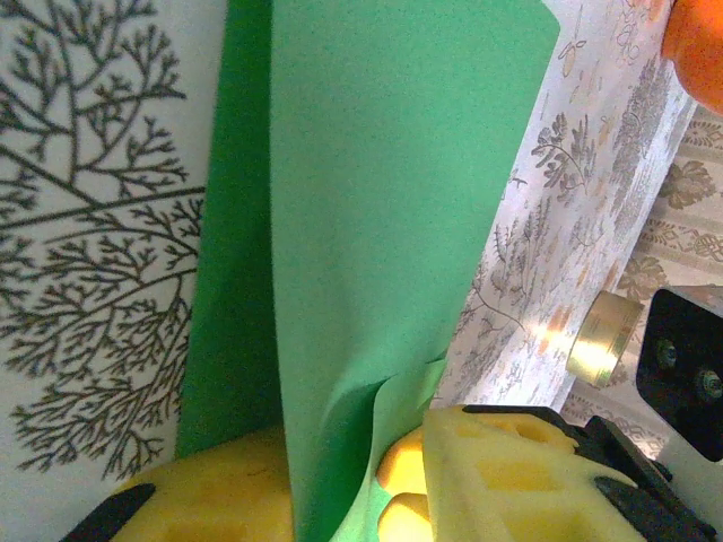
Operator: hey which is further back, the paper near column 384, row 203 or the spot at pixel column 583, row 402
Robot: The spot at pixel column 583, row 402.
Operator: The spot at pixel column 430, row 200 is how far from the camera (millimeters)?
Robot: 98 mm.
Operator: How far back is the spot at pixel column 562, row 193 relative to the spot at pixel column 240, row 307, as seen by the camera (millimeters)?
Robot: 126 mm.
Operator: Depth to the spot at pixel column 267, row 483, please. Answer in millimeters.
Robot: 65 mm.
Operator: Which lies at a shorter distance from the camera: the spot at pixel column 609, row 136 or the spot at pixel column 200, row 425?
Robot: The spot at pixel column 200, row 425.
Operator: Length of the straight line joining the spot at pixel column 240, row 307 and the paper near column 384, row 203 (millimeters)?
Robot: 33 mm.
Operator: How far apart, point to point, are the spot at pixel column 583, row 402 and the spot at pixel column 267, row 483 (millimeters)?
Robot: 706 mm.
